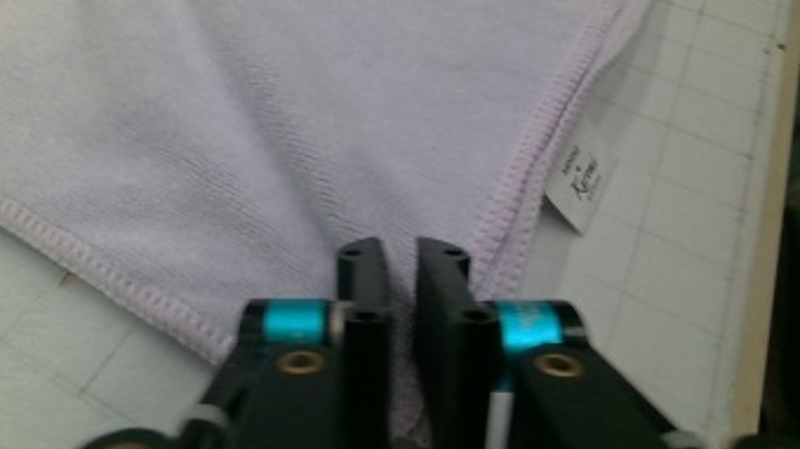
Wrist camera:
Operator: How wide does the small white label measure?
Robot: Around 14 millimeters
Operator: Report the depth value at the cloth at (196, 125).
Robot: Around 134 millimeters
